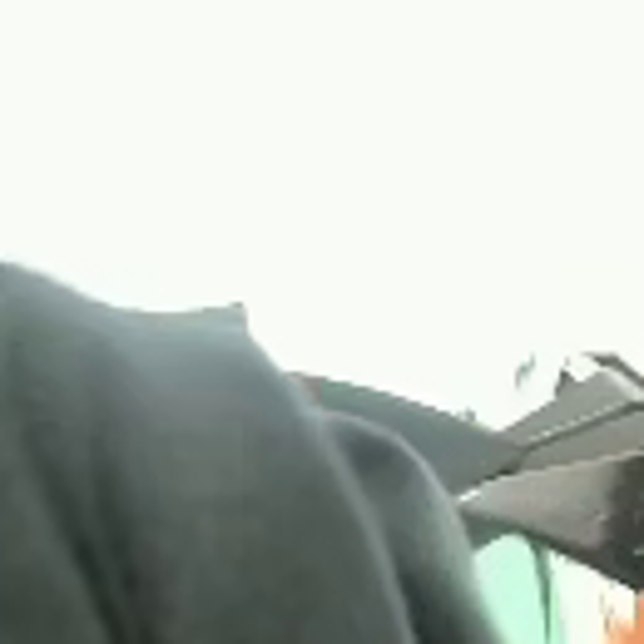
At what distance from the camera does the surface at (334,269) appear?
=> 81.6 cm
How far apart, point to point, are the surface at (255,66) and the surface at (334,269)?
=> 15.9 cm
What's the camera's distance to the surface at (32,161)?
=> 53.0 cm
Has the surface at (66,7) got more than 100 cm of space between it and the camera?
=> no
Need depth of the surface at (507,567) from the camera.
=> 108.4 cm
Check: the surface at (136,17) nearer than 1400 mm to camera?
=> yes
